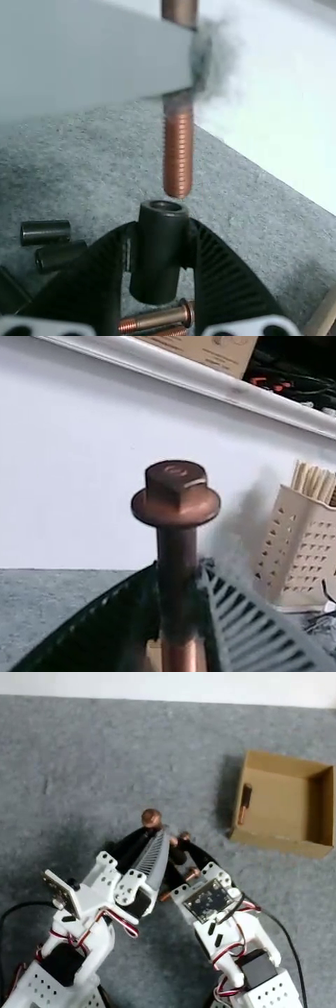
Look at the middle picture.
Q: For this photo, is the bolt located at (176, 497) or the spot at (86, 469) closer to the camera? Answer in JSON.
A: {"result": "bolt located at (176, 497)"}
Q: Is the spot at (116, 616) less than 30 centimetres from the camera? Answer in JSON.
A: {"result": true}
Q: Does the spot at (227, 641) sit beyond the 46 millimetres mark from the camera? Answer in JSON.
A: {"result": true}
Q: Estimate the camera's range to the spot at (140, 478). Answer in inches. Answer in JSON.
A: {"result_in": 22.0}
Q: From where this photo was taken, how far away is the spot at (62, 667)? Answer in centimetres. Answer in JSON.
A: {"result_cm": 9.2}
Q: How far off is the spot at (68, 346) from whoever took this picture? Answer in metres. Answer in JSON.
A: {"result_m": 0.435}
